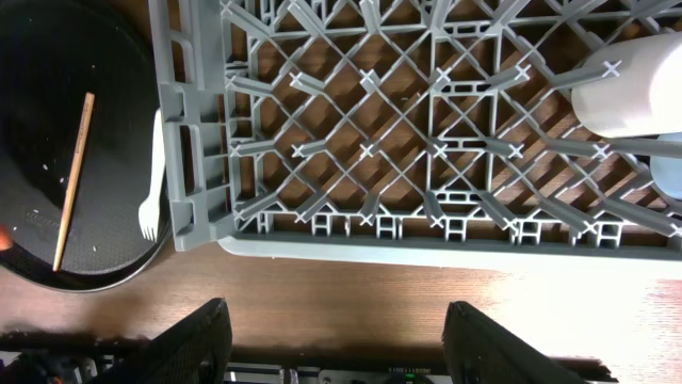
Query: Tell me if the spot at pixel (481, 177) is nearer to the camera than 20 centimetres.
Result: no
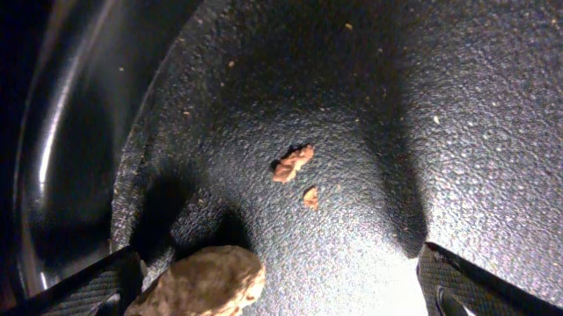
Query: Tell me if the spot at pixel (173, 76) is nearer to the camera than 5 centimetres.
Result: no
